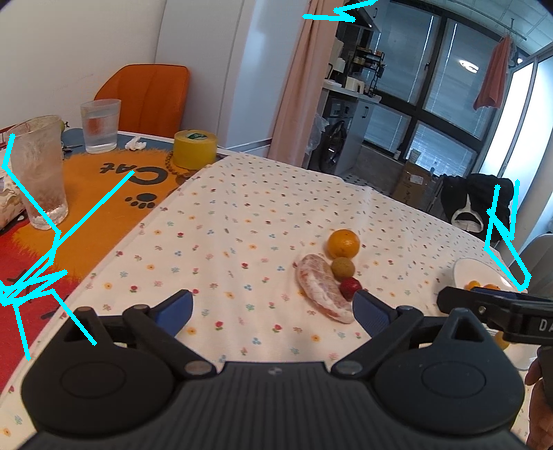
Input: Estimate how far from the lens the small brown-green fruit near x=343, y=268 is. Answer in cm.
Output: 26.5cm.
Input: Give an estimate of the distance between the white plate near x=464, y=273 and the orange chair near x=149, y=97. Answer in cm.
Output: 111.8cm.
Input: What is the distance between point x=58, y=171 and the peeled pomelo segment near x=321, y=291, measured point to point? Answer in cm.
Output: 32.4cm.
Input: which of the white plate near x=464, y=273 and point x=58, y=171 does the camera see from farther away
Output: The white plate near x=464, y=273.
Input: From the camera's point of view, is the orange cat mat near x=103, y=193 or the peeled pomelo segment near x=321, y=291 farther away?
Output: The orange cat mat.
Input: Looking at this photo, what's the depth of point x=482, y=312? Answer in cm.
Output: 12.2cm.
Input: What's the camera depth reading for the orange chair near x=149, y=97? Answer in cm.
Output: 83.8cm.
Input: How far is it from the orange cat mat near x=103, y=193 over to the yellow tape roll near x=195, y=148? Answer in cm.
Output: 16.6cm.
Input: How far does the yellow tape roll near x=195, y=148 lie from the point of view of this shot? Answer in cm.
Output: 39.5cm.
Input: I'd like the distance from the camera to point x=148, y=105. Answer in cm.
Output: 84.3cm.
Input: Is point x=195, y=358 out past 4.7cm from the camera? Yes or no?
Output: Yes.
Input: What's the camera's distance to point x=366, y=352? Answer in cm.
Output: 6.5cm.
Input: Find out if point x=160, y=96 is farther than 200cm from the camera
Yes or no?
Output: No.
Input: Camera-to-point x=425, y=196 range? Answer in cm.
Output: 218.9cm.
